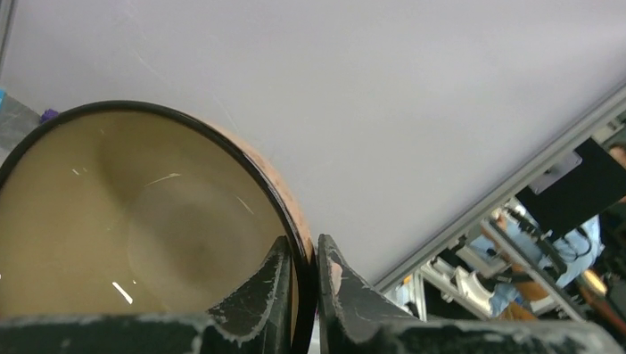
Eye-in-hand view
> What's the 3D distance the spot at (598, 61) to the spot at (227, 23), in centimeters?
65.7 centimeters
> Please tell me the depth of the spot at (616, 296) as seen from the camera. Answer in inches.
132.8 inches
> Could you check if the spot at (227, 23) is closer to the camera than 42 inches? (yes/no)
yes
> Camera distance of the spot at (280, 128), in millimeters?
815 millimeters
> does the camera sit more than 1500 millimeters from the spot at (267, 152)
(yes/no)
no
